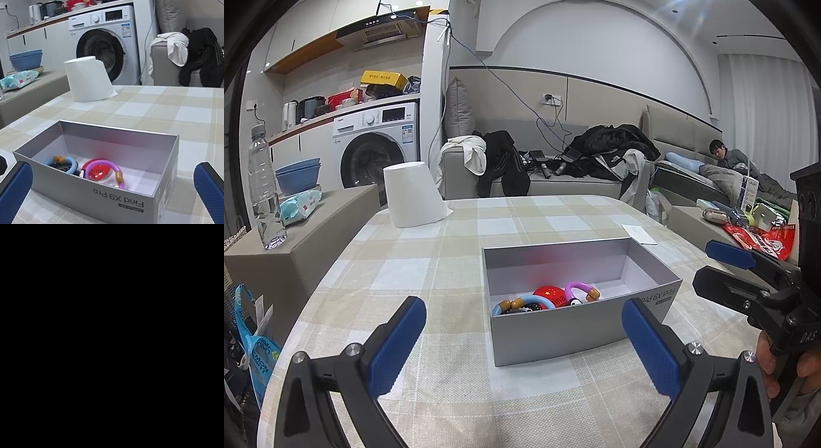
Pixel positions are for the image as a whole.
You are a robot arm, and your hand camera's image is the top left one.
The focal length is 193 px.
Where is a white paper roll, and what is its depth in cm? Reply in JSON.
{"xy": [90, 79], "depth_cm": 53.9}
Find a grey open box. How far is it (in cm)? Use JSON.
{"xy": [109, 206], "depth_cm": 16.1}
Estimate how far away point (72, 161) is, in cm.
24.9
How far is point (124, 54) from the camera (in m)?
1.450
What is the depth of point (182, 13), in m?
1.371
